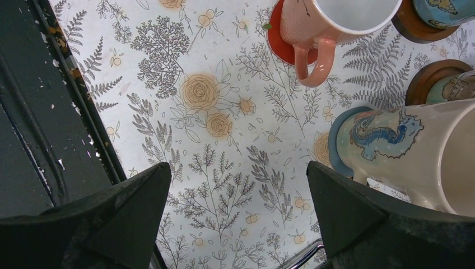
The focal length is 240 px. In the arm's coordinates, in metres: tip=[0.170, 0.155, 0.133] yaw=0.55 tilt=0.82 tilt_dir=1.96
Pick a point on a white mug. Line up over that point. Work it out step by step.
White mug: pixel (404, 145)
Spot straight below the gripper: (221, 145)
Error right in the picture ~ 0.136 m
Error up in the picture ~ 0.007 m
Picture right, in the arm's axes = (cos(yaw), sin(yaw)) = (cos(0.55), sin(0.55)) = (0.853, 0.523)
Picture up, in the arm's axes = (-sin(yaw), cos(yaw)) = (-0.523, 0.853)
Move = error right * picture right + error up * picture up = 0.136 * (0.853, 0.523) + 0.007 * (-0.523, 0.853) = (0.112, 0.077) m
Target = tip + move = (0.170, 0.155) + (0.112, 0.077) = (0.282, 0.232) m
Length of the move = sqrt(0.112**2 + 0.077**2) = 0.136 m
Lined up already (within 0.02 m)? 0.136 >= 0.02, so no
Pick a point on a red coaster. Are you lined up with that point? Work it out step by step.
Red coaster: pixel (282, 49)
Spot straight below the gripper: (221, 145)
Error right in the picture ~ 0.071 m
Error up in the picture ~ 0.110 m
Picture right, in the arm's axes = (cos(yaw), sin(yaw)) = (cos(0.55), sin(0.55)) = (0.853, 0.523)
Picture up, in the arm's axes = (-sin(yaw), cos(yaw)) = (-0.523, 0.853)
Move = error right * picture right + error up * picture up = 0.071 * (0.853, 0.523) + 0.110 * (-0.523, 0.853) = (0.003, 0.131) m
Target = tip + move = (0.170, 0.155) + (0.003, 0.131) = (0.173, 0.286) m
Length of the move = sqrt(0.003**2 + 0.131**2) = 0.131 m
Lined up (within 0.02 m)? 0.131 >= 0.02, so no
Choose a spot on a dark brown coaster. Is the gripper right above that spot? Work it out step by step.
Dark brown coaster: pixel (444, 68)
Spot straight below the gripper: (221, 145)
Error right in the picture ~ 0.288 m
Error up in the picture ~ 0.093 m
Picture right, in the arm's axes = (cos(yaw), sin(yaw)) = (cos(0.55), sin(0.55)) = (0.853, 0.523)
Picture up, in the arm's axes = (-sin(yaw), cos(yaw)) = (-0.523, 0.853)
Move = error right * picture right + error up * picture up = 0.288 * (0.853, 0.523) + 0.093 * (-0.523, 0.853) = (0.197, 0.230) m
Target = tip + move = (0.170, 0.155) + (0.197, 0.230) = (0.367, 0.385) m
Length of the move = sqrt(0.197**2 + 0.230**2) = 0.303 m
Lined up (within 0.02 m)? 0.303 >= 0.02, so no
